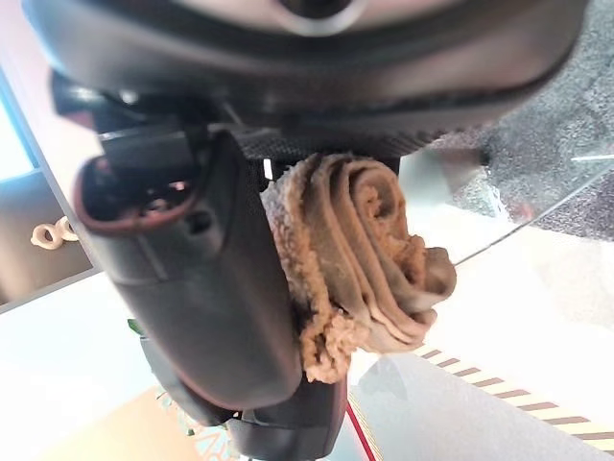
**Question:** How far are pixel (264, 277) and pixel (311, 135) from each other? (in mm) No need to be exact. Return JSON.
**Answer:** {"answer_mm": 35}

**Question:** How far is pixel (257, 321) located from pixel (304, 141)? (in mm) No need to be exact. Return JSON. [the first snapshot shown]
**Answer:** {"answer_mm": 46}

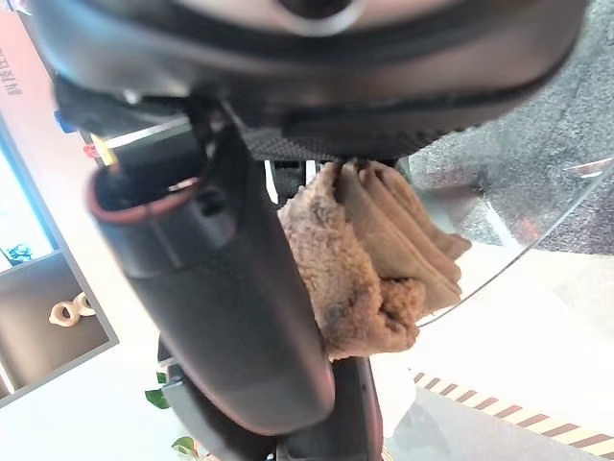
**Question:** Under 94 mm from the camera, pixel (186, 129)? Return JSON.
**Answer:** {"answer": true}

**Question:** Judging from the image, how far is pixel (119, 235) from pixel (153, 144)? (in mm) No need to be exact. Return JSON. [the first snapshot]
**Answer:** {"answer_mm": 18}

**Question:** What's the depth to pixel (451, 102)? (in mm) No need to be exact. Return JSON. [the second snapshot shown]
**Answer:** {"answer_mm": 58}

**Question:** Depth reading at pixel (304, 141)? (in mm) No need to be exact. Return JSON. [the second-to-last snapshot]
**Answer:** {"answer_mm": 72}

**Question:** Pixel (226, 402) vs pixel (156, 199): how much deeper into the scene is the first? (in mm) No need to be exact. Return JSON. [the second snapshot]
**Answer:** {"answer_mm": 31}

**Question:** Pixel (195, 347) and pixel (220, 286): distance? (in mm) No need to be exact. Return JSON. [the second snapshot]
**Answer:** {"answer_mm": 21}

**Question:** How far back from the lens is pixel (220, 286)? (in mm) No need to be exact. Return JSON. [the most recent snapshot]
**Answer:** {"answer_mm": 67}

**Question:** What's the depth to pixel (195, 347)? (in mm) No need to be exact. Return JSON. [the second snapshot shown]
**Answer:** {"answer_mm": 76}

